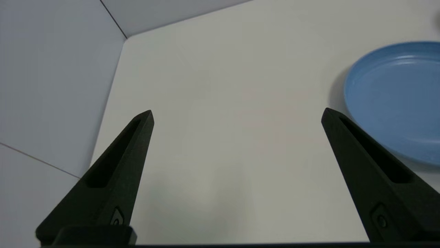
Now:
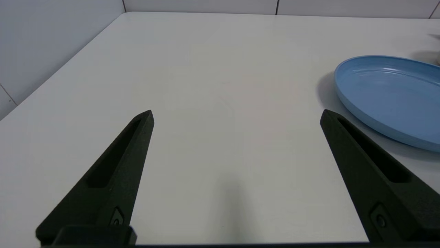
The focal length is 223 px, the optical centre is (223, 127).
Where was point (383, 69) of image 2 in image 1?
[399, 56]
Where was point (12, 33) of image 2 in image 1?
[60, 126]
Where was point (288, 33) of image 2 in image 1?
[293, 17]
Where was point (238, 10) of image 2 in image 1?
out of view
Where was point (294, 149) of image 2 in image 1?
[314, 182]
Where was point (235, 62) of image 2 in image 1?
[245, 79]
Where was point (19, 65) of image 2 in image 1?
[73, 146]
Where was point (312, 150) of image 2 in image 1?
[331, 180]
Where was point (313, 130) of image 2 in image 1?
[329, 155]
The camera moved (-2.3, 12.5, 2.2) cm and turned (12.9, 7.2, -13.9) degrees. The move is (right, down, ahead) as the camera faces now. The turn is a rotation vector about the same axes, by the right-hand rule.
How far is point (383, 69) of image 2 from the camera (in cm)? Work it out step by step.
Match in image 1: (399, 56)
Lens distortion: small
With the camera's turn undone = (399, 56) rotated by (-12.9, -7.2, 13.9) degrees = (359, 148)
Shift in y = 148 − 69 = 79 px
Pixels from centre = 148 − 127 = 21 px
Depth = (focal length × move down − pixels from centre × move ahead) ÷ shift = (223 × 12.5 − 21 × 2.2) ÷ 79 = (2787.5 − 46.2) ÷ 79 = 2741.3 ÷ 79 = 34.7 cm
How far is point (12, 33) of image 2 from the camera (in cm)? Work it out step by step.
Match in image 1: (60, 126)
Lens distortion: small
With the camera's turn undone = (60, 126) rotated by (-12.9, -7.2, 13.9) degrees = (11, 131)
Shift in y = 131 − 33 = 98 px
Pixels from centre = 131 − 127 = 4 px
Depth = (focal length × move down − pixels from centre × move ahead) ÷ shift = (223 × 12.5 − 4 × 2.2) ÷ 98 = (2787.5 − 8.8) ÷ 98 = 2778.7 ÷ 98 = 28.4 cm
